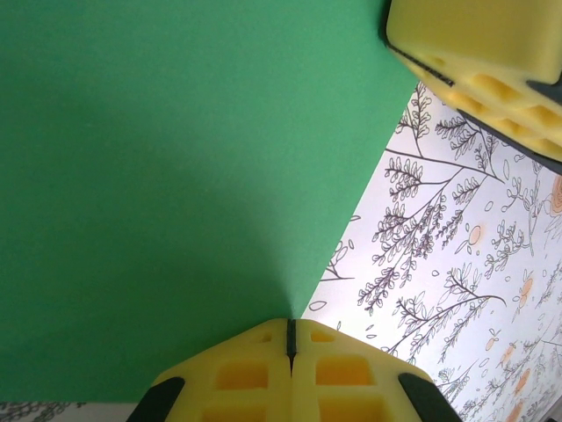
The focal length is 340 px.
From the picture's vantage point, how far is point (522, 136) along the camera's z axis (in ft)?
0.288

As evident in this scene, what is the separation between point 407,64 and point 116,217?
0.079 m

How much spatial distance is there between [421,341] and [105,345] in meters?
0.125

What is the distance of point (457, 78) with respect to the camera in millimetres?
77

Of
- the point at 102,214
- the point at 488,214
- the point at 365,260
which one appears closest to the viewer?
the point at 102,214

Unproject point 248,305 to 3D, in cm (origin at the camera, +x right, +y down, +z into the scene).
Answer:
(-0.9, 2.3, 8.6)

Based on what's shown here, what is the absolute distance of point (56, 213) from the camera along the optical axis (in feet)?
0.184

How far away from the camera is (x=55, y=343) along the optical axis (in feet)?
0.205

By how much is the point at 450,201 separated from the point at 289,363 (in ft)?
0.296

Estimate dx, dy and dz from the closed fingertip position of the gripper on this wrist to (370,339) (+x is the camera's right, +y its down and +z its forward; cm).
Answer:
(2.9, 1.1, 2.7)

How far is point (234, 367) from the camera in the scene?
0.072m

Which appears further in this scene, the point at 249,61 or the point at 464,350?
the point at 464,350

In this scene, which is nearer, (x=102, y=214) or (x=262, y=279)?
(x=102, y=214)

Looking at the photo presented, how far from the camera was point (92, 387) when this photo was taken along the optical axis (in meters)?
0.069

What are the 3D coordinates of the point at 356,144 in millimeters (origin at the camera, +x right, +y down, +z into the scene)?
(19, -18, 90)

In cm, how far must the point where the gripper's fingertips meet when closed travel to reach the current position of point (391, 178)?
5.5

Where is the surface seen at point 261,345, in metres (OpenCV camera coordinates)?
(-0.005, 0.030, 0.076)

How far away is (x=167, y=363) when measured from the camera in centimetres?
7.8

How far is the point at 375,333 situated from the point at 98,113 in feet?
0.358

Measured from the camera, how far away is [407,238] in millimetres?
117

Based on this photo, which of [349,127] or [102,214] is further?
[349,127]

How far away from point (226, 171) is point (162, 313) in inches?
1.31

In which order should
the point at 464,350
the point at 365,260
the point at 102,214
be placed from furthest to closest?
the point at 464,350 → the point at 365,260 → the point at 102,214

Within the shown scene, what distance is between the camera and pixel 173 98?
62 millimetres

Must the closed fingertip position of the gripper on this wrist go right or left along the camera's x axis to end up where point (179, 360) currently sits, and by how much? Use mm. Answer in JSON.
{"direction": "left", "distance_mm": 26}

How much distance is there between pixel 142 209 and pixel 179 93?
2.3 cm

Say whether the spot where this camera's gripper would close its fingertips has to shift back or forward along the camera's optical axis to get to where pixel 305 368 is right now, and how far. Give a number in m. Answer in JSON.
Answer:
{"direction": "back", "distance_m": 0.027}
